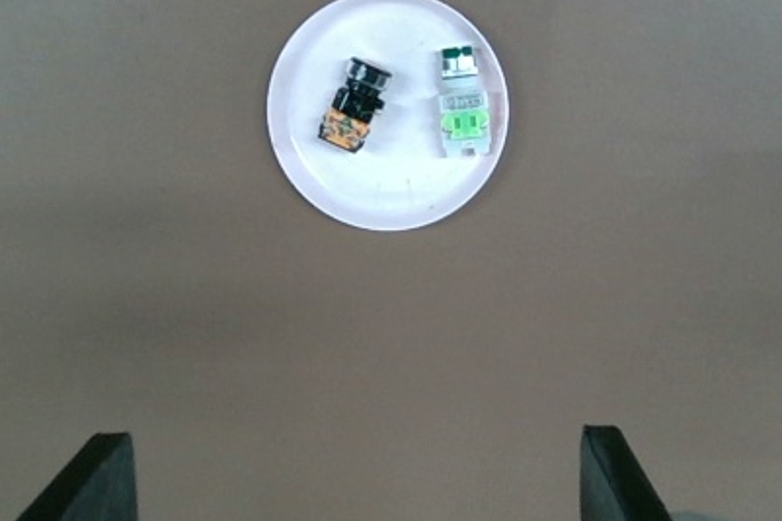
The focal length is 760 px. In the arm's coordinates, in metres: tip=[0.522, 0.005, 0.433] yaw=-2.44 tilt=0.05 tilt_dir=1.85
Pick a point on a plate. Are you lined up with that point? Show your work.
Plate: pixel (389, 186)
Spot straight below the gripper: (409, 164)
Gap right in the picture ≈ -0.016 m
Gap up in the picture ≈ -0.018 m
Picture right, in the arm's axes = (cos(yaw), sin(yaw)) = (cos(-2.44), sin(-2.44)) = (-0.764, -0.645)
Picture up, in the arm's axes = (-sin(yaw), cos(yaw)) = (0.645, -0.764)
Move = gap right × picture right + gap up × picture up = -0.016 × (-0.764, -0.645) + (-0.018) × (0.645, -0.764) = (0.001, 0.024) m
Goal = tip + move = (0.522, 0.005) + (0.001, 0.024) = (0.523, 0.029) m
Distance to move = √(0.001² + 0.024²) = 0.024 m
Lined up (within 0.02 m)? 0.024 ≥ 0.02, so no
